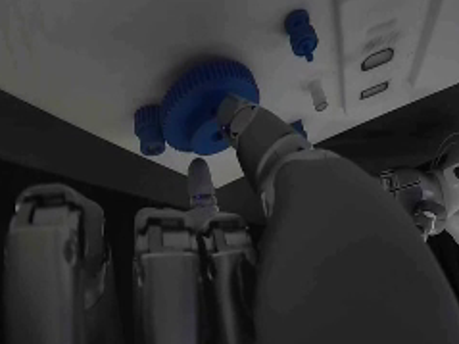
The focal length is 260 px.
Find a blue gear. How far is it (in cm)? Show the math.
Position in the image: (189, 108)
Edges: (176, 149), (237, 62)
Size in pixels = sqrt((237 - 176)**2 + (149 - 62)**2) = 106 px
True size ~ 5.6 cm
Depth = focal length * true size / size in pixels = 260 * 5.6 / 106 = 13.7 cm
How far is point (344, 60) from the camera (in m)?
0.15
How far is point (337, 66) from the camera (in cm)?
16.4
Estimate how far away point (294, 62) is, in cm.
15.3
